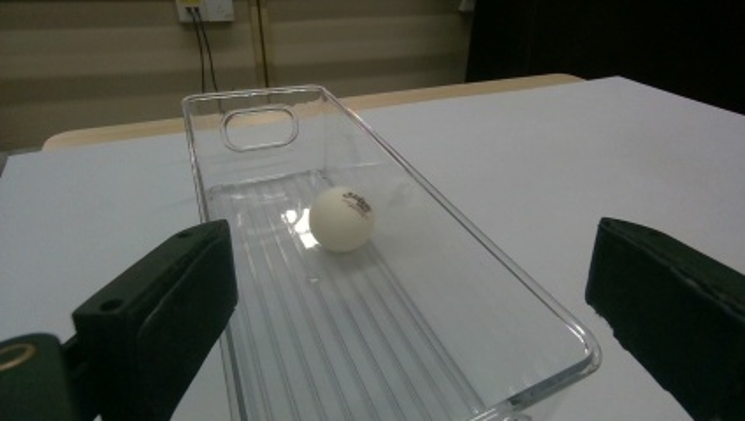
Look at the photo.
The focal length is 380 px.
- What distance separates the white ball at (343, 218) from the camera?
(1) 221 mm
(2) 114 mm
- 1
- the white ball at (343, 218) how wide
(1) 40 mm
(2) 85 mm
- 1
